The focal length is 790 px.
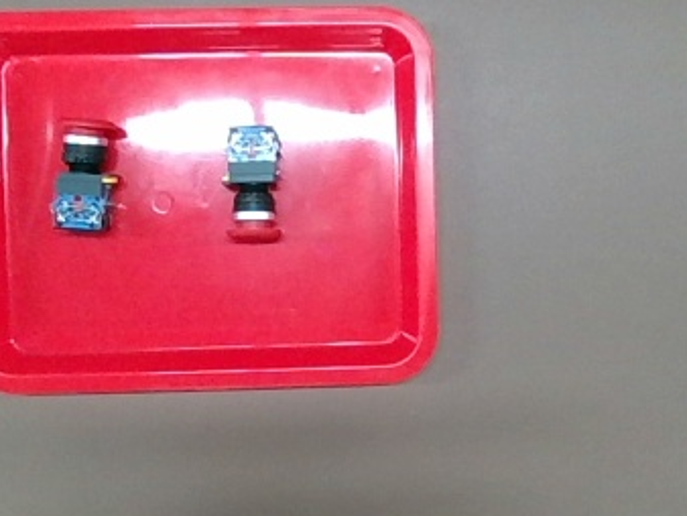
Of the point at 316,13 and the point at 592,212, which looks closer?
the point at 316,13

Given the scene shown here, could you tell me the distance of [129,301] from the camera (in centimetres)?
57.5

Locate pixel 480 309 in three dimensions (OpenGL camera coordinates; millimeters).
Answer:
(102, -39, -583)

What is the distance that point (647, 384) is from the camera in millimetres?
587

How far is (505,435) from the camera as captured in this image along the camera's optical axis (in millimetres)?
586

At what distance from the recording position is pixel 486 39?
577 mm

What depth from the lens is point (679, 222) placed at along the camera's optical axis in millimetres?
584

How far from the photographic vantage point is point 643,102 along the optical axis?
22.88 inches

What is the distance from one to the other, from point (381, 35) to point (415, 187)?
0.362 ft

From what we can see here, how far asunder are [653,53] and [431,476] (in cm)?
35.5

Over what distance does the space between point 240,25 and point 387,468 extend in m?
0.335

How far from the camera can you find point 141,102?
1.874ft

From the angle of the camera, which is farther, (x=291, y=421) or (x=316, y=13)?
(x=291, y=421)

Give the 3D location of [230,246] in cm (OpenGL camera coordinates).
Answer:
(-8.2, 0.8, -57.6)

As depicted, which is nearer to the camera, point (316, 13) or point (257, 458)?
point (316, 13)

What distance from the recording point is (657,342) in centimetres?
58.7

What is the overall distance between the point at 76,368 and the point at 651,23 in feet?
1.598

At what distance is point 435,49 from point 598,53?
0.121m

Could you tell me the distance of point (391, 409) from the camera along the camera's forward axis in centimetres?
58.3

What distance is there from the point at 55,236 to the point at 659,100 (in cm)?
45.5

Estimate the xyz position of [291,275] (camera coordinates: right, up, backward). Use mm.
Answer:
(-38, -13, -578)
